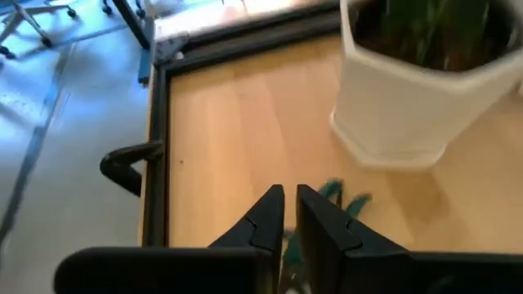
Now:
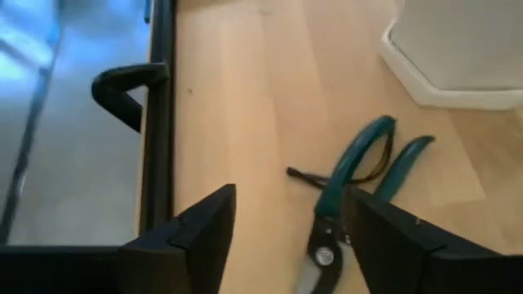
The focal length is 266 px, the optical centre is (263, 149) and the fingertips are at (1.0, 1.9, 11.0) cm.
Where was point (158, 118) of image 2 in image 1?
[155, 183]
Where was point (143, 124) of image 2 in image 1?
[143, 189]
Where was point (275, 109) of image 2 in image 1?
[251, 173]
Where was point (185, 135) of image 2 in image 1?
[178, 197]
